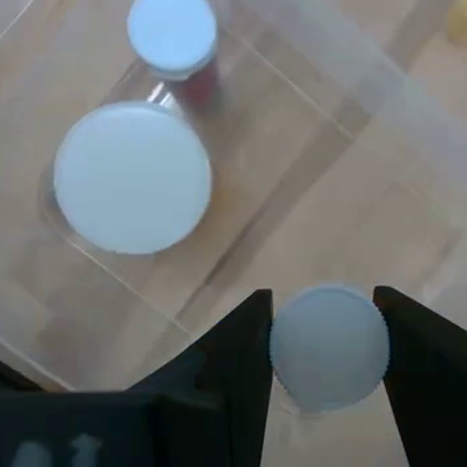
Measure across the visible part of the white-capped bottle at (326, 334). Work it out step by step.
True span ≈ 2.6 cm
Edge pixels: (316, 287), (343, 408)
Span in pixels = √((343 - 316)² + (408 - 287)²) = 124 px
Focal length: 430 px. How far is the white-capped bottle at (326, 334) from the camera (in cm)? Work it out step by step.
Distance = focal length × true span / span in pixels = 430 × 2.6 / 124 = 9.0 cm
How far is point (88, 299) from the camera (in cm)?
19.8
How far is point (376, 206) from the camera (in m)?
0.21
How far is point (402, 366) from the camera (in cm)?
8.5
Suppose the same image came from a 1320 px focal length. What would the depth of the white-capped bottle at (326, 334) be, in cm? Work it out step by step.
Distance = focal length × true span / span in pixels = 1320 × 2.6 / 124 = 27.7 cm
